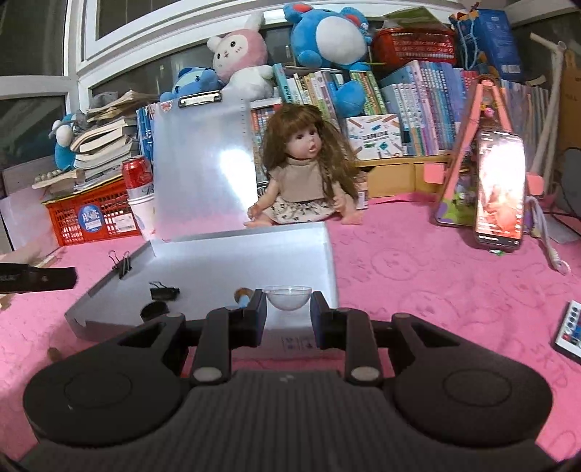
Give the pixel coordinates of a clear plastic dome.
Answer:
[287,297]

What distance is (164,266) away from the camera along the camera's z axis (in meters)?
0.394

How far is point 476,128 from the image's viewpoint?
0.314 metres

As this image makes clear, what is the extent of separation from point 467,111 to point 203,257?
48.8 cm

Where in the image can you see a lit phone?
(499, 189)

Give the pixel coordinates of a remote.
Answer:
(570, 332)

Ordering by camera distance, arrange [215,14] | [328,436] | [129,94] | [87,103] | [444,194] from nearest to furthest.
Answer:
[328,436], [444,194], [129,94], [215,14], [87,103]

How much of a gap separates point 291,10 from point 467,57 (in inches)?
18.96

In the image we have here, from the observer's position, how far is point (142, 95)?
51.6 cm

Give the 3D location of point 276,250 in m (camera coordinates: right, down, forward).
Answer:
(-0.015, 0.028, 0.396)

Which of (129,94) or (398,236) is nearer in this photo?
(398,236)

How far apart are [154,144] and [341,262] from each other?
0.477m

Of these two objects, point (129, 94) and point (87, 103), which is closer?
point (129, 94)

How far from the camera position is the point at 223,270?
361 millimetres

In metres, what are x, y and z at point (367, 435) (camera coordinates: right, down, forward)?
(0.015, 0.037, 0.037)

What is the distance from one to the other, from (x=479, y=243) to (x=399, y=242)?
128 millimetres

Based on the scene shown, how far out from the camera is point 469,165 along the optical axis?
345 millimetres

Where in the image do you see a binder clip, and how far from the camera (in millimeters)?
(164,291), 299 millimeters

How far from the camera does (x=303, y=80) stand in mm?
564

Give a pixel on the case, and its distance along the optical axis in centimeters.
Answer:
(320, 250), 37.8 centimeters

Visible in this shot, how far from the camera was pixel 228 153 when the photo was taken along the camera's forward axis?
1.769ft

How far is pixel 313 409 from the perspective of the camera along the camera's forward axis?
4.5 centimetres
